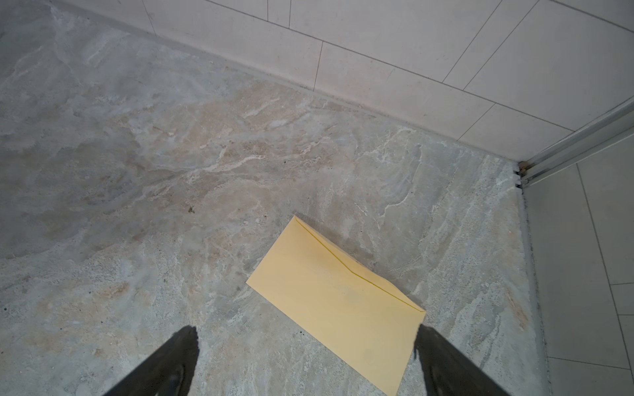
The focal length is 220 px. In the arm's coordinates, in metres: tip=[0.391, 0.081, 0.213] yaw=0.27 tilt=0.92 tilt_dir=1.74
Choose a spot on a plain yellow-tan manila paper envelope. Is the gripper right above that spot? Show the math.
Plain yellow-tan manila paper envelope: pixel (337, 301)
Spot straight below the gripper: (282, 332)
Offset right in the image ≈ 0.072 m
Offset up in the image ≈ 0.034 m
Image right, in the arm's axes = (cos(yaw), sin(yaw)) = (cos(0.27), sin(0.27)) = (0.964, 0.267)
Image up, in the arm's axes = (-sin(yaw), cos(yaw)) = (-0.267, 0.964)
Move = offset right × image right + offset up × image up = 0.072 × (0.964, 0.267) + 0.034 × (-0.267, 0.964) = (0.060, 0.052) m
Goal = tip + move = (0.391, 0.081) + (0.060, 0.052) = (0.451, 0.133) m
Length of the move = √(0.060² + 0.052²) = 0.079 m
Lined up (within 0.02 m)? 0.079 ≥ 0.02, so no
